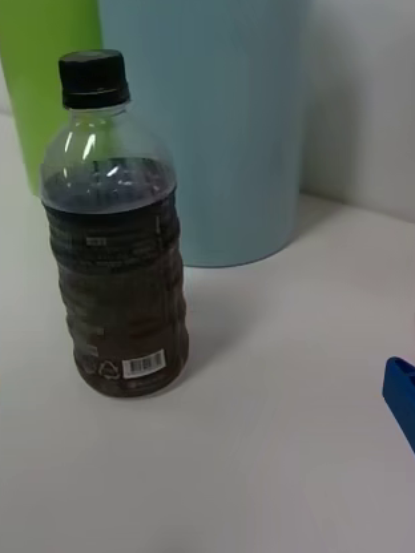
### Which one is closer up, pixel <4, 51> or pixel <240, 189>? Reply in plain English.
It's pixel <240, 189>.

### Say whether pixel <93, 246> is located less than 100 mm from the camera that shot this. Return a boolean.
false

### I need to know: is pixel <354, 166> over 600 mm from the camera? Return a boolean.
false

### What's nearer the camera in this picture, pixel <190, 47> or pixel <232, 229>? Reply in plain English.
It looks like pixel <190, 47> is nearer.

